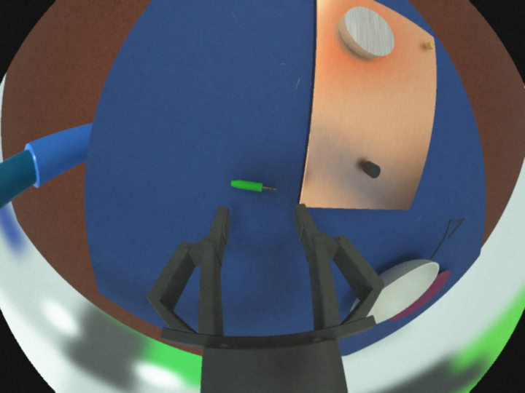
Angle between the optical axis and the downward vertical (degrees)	27
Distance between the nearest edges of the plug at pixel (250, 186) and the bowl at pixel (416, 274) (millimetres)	196
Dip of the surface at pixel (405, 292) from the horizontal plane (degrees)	45
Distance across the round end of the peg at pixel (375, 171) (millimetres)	12
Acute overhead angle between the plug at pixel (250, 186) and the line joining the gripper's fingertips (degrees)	11
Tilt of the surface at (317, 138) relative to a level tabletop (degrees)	0
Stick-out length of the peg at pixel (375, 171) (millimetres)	12
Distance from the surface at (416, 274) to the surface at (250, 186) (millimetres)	353
